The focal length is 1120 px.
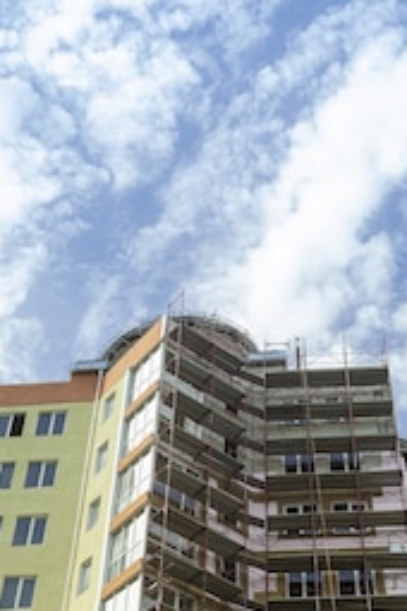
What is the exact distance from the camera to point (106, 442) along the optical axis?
4270 cm

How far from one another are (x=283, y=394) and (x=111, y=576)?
1237 cm

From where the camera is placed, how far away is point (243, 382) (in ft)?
150

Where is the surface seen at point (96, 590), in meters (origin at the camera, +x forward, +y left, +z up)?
(36.86, 3.54, -9.52)

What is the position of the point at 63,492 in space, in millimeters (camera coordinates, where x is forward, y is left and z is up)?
(41751, 5242, -7056)

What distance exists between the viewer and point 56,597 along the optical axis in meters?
38.3

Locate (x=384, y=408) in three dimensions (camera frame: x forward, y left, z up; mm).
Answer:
(45055, -7311, -4233)

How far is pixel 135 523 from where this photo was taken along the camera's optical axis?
37.5 m

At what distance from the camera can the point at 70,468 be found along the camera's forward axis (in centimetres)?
4267

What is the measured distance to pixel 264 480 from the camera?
140 ft

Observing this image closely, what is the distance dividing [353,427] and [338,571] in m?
6.21

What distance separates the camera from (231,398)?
4435 cm

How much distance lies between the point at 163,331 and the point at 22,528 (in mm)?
9189

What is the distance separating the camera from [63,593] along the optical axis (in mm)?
38362

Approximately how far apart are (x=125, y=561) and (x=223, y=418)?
26.7ft

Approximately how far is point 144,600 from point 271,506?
31.0ft

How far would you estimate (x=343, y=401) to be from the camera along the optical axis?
4507 cm

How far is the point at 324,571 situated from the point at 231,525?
384 cm
